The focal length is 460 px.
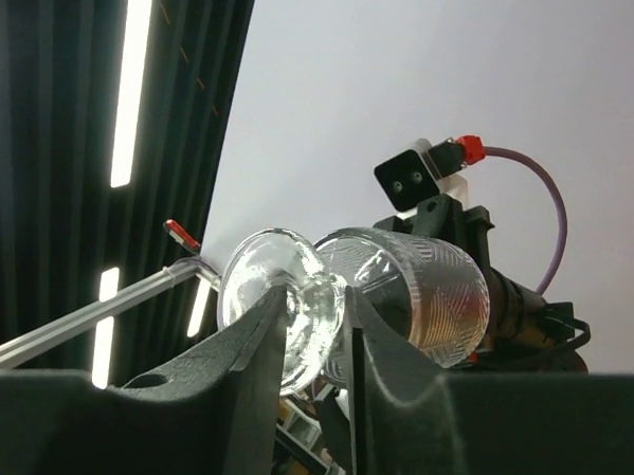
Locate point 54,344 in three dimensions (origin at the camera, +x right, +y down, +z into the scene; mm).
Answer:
(-461, 188, 813)

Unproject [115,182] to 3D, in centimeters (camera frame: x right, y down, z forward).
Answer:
(-98.5, -27.0, 226.5)

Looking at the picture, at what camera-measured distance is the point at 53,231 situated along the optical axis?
2166 mm

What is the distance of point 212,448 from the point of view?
2.48 inches

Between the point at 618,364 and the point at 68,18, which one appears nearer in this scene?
the point at 618,364

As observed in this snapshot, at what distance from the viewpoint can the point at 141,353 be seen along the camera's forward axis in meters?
3.492

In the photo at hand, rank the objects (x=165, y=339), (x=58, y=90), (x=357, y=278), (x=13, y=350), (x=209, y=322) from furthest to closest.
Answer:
1. (x=209, y=322)
2. (x=165, y=339)
3. (x=58, y=90)
4. (x=13, y=350)
5. (x=357, y=278)

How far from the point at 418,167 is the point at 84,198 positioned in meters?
2.251

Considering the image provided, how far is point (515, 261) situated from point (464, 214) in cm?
47.5

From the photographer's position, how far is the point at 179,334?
382.0 centimetres

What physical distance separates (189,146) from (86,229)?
2.291 ft

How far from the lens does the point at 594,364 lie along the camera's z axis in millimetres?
687

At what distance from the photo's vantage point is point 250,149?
0.909 m

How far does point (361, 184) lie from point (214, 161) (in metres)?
2.182

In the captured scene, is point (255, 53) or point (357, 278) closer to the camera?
point (357, 278)

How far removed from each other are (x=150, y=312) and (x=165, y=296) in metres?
0.150

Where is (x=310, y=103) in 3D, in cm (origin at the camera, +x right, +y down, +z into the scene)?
(-1.0, -23.6, 80.1)

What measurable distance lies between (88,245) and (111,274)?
0.271 meters

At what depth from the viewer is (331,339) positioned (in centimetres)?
14.3

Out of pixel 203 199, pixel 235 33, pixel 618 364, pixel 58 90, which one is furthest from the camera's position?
pixel 203 199

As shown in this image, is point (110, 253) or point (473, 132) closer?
point (473, 132)

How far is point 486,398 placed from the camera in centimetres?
3.2

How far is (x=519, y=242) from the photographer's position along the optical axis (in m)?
0.689
